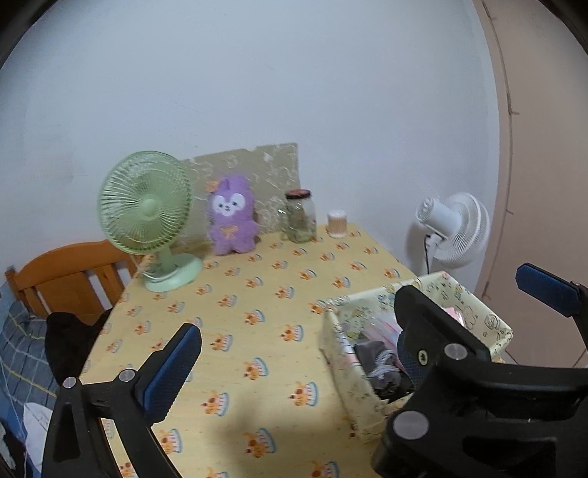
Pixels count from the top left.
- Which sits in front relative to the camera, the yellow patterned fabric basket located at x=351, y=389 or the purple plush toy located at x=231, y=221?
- the yellow patterned fabric basket
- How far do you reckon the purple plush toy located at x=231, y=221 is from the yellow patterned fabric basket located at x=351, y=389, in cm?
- 52.0 cm
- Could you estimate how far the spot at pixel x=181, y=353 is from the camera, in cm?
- 8.2 cm
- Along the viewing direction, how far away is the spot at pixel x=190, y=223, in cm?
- 69.4 cm
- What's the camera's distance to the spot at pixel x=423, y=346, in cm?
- 6.2 cm
